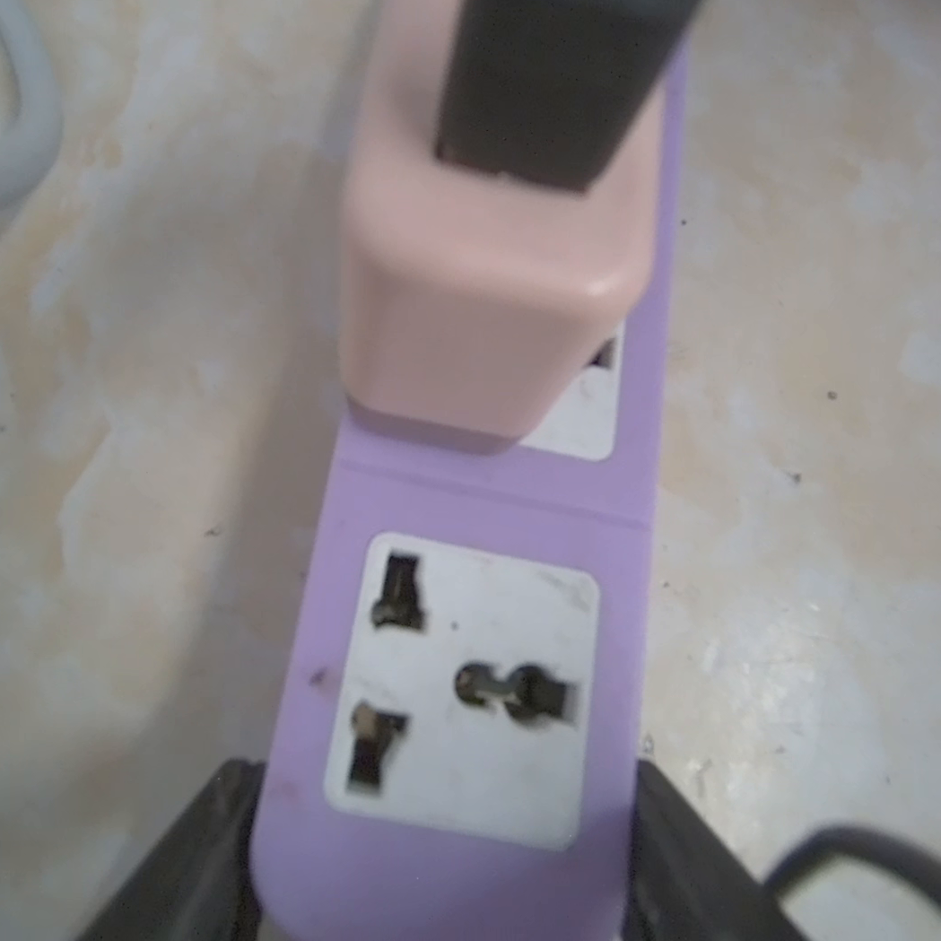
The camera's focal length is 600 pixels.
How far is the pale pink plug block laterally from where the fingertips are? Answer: 0.8 cm to the right.
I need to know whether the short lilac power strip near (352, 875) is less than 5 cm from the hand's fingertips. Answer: Yes.
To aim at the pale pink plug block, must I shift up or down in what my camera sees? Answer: Up.
